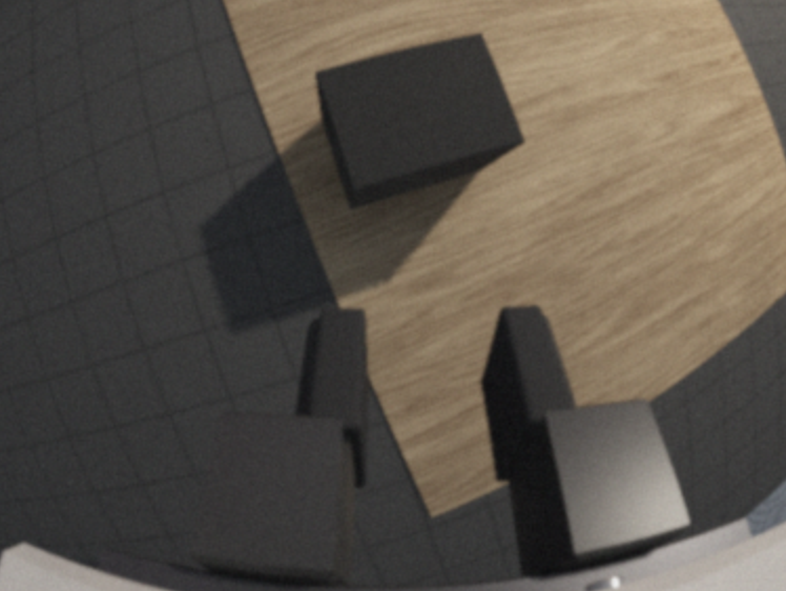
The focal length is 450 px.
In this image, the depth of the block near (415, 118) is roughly 0.175 m.
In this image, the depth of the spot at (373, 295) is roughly 0.238 m.
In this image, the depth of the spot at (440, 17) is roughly 0.245 m.
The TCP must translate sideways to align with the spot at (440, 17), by 0.026 m right.
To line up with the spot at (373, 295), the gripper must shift left.
